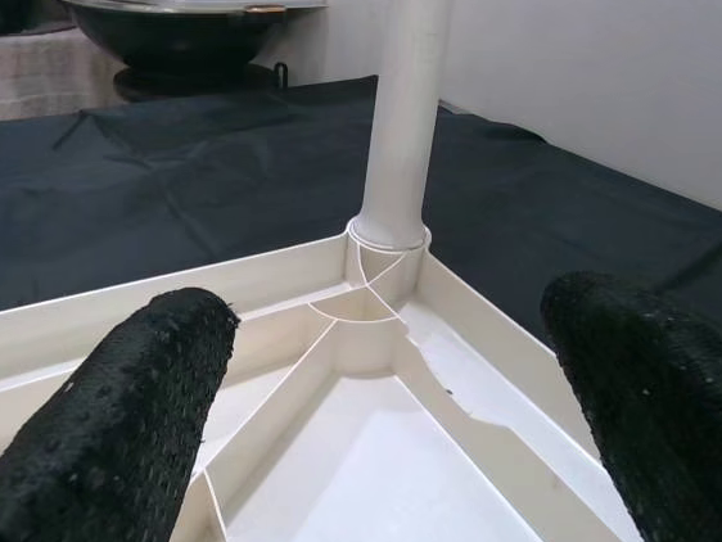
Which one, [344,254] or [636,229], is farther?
[636,229]

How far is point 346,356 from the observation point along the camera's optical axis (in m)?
0.28

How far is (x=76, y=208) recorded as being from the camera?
0.40 m

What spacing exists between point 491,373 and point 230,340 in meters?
0.21

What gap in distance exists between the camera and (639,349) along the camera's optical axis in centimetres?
7.5

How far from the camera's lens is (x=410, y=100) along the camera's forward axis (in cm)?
29.7

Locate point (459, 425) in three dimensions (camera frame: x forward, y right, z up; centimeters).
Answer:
(24.8, 4.6, -7.3)

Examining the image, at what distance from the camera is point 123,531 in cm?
6.2

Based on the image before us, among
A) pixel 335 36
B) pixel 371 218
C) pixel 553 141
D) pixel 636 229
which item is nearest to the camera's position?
pixel 371 218

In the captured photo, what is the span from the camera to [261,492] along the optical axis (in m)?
0.22

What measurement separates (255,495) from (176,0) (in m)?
0.75

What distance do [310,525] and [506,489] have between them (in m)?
0.08

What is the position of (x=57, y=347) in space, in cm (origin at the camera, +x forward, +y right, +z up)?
(25.8, -15.1, -3.8)

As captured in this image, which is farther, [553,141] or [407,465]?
[553,141]

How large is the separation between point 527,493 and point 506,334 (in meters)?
0.09

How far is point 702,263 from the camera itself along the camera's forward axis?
42.6 centimetres

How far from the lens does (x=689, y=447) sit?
0.07m

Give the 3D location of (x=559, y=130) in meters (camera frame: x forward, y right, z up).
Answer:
(0.642, 0.245, 0.174)

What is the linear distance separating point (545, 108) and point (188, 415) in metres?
0.66

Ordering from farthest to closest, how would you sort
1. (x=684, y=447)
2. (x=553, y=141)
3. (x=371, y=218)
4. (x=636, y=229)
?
1. (x=553, y=141)
2. (x=636, y=229)
3. (x=371, y=218)
4. (x=684, y=447)

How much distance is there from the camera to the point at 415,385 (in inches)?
10.68

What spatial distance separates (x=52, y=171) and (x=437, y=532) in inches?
17.16

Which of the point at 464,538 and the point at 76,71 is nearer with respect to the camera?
the point at 464,538
